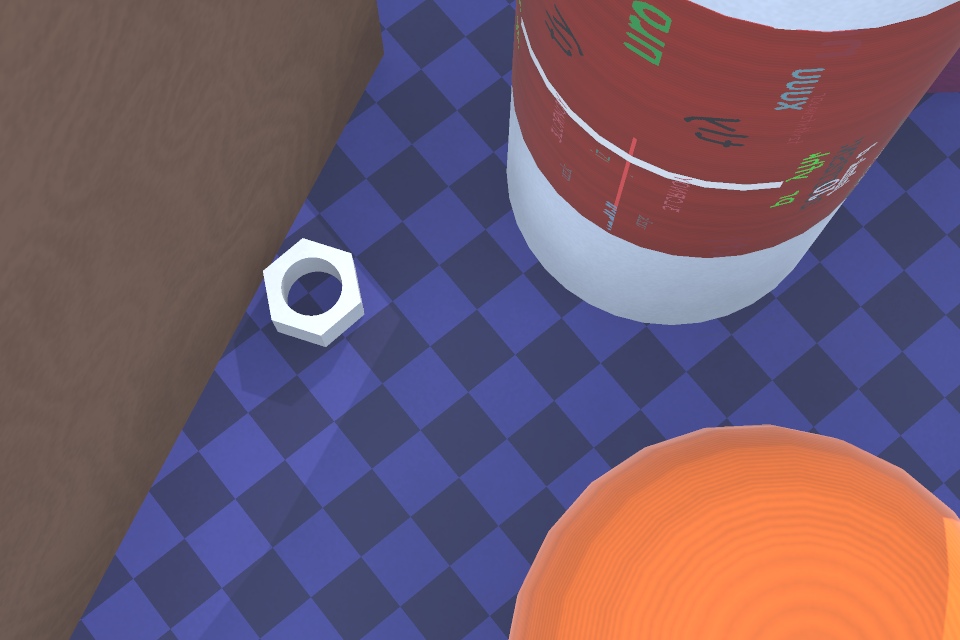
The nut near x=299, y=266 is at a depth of twenty-five centimetres.
